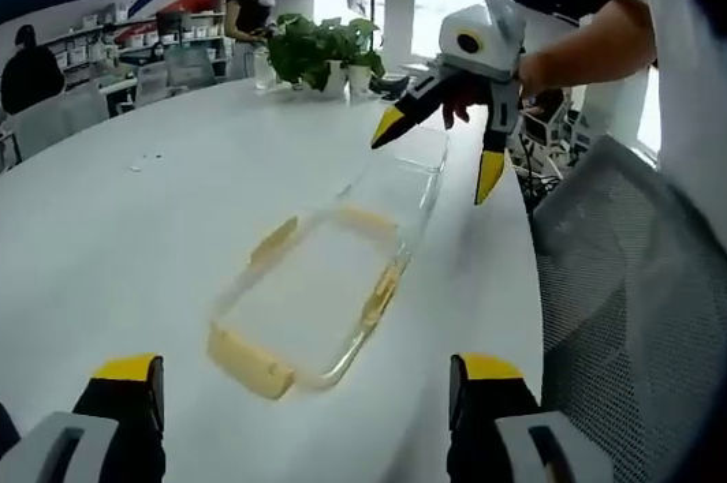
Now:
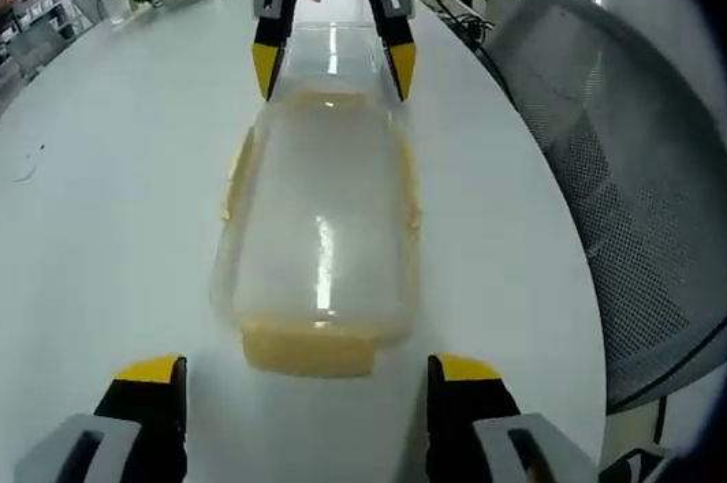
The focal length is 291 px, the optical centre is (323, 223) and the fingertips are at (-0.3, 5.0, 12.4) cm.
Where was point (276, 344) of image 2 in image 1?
[229, 348]
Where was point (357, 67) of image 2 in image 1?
[408, 201]
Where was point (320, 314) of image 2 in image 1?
[268, 344]
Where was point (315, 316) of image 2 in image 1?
[266, 343]
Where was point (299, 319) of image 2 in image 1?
[253, 340]
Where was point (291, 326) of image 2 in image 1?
[244, 341]
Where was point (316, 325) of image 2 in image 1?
[261, 348]
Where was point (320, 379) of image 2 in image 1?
[244, 387]
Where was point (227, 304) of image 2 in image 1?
[216, 314]
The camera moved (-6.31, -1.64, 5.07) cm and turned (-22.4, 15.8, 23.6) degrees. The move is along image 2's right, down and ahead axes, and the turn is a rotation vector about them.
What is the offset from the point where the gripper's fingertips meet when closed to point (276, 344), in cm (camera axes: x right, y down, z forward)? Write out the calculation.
Match in image 1: (229, 348)
Lens distortion: noticeable, but triangulation still works here
Without the rotation = (229, 348) rotated by (22.4, -15.8, -23.6) degrees = (186, 279)
Parallax in x = 186 - 276 = -90 px
Pixels from centre = 186 - 323 = -137 px
Depth = (focal length * move right - pixels from centre * move ahead) / parallax = (291 * (-6.31) - (-137) * 5.07) / (-90) = (-1836.21 - (-694.59)) / (-90) = -1141.62 / (-90) = 12.7 cm
Right of the camera ≈ -2.2 cm
Down from the camera ≈ 5.7 cm
From the fingertips = (right, down, depth) - fingertips = (-2.2, 5.7, 12.7) - (-0.3, 5.0, 12.4) = (-1.9, 0.7, 0.3) cm
Between the fingers? yes
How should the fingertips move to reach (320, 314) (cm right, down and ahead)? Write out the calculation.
Match in image 1: (268, 344)
Lens distortion: small
Without the rotation = (268, 344) rotated by (22.4, -15.8, -23.6) degrees = (220, 258)
Parallax in x = 220 - 320 = -100 px
Pixels from centre = 220 - 323 = -103 px
Depth = (focal length * move right - pixels from centre * move ahead) / parallax = (291 * (-6.31) - (-103) * 5.07) / (-100) = (-1836.21 - (-522.21)) / (-100) = -1314 / (-100) = 13.1 cm
Right of the camera ≈ -0.2 cm
Down from the camera ≈ 4.3 cm
From the fingertips = (right, down, depth) - fingertips = (-0.2, 4.3, 13.1) - (-0.3, 5.0, 12.4) = (0.1, -0.7, 0.7) cm
Between the fingers? maybe
